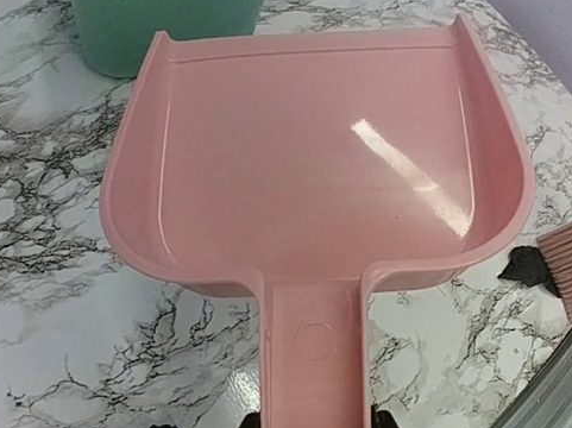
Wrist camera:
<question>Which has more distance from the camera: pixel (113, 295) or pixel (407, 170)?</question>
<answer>Pixel (113, 295).</answer>
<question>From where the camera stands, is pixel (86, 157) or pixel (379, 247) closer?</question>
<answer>Pixel (379, 247).</answer>
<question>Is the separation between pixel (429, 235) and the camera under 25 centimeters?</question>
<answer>Yep.</answer>
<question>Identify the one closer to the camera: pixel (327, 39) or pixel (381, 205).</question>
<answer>Pixel (381, 205).</answer>
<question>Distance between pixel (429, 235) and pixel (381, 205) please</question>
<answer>2.0 centimeters.</answer>
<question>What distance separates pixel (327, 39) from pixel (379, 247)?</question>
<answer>9.5 centimeters.</answer>
